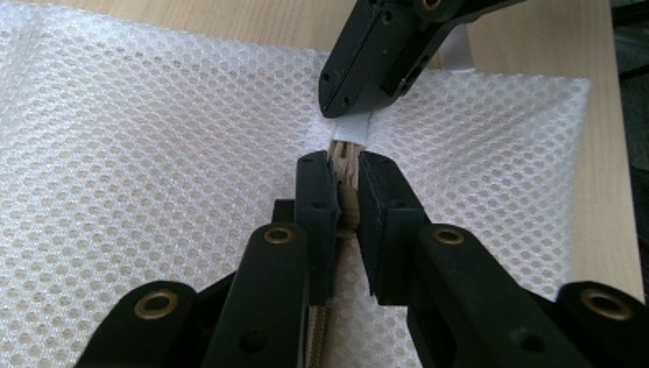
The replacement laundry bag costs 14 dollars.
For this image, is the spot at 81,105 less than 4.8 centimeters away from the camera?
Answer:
no
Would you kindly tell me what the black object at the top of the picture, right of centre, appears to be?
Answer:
It appears to be part of another black robotic arm or gripper.
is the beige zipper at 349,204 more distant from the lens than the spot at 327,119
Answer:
no
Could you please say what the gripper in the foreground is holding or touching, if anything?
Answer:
Its jaws are closed around a small beige or brown piece that looks like a zipper pull.
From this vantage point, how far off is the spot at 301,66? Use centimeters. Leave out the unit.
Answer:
13.5
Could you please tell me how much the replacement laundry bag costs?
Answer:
14 dollars
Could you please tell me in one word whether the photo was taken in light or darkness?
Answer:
Light
